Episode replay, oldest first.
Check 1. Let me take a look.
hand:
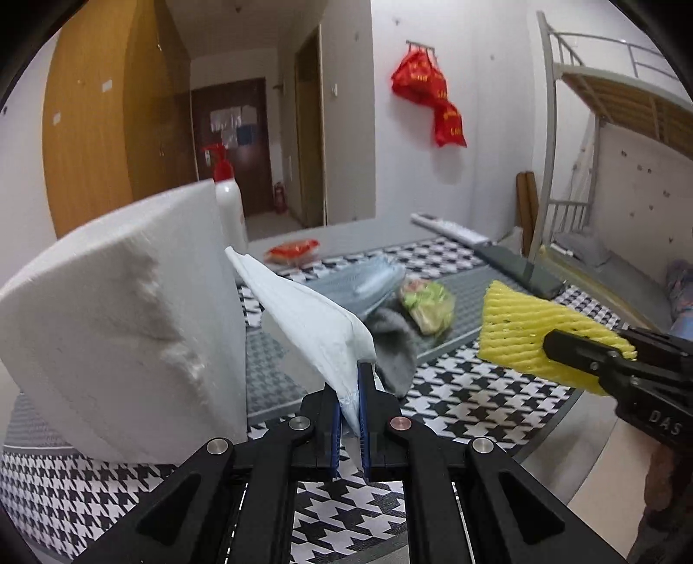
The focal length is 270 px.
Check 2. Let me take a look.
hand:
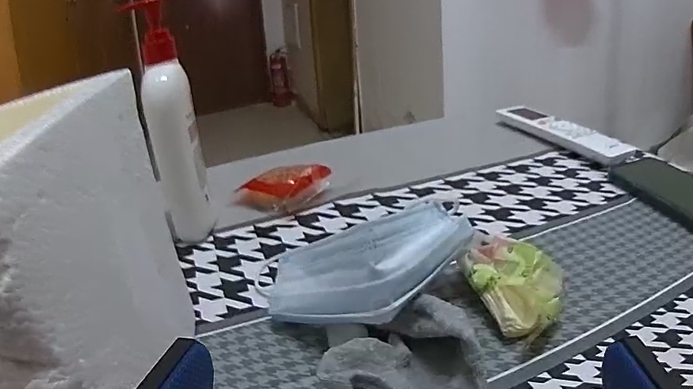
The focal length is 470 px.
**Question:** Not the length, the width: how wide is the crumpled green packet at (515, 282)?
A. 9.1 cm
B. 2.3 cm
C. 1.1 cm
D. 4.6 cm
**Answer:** D. 4.6 cm

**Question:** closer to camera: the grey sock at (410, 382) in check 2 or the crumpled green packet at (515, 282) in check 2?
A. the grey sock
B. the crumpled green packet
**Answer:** A. the grey sock

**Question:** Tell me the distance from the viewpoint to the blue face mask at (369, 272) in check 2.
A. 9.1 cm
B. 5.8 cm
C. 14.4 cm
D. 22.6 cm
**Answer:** D. 22.6 cm

